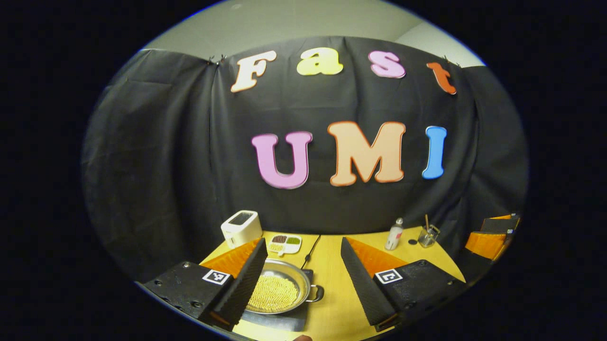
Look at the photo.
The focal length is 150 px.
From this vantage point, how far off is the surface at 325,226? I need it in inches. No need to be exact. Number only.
29
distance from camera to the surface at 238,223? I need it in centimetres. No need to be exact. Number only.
61
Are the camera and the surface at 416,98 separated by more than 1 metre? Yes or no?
No
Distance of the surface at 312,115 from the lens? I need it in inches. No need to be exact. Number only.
25
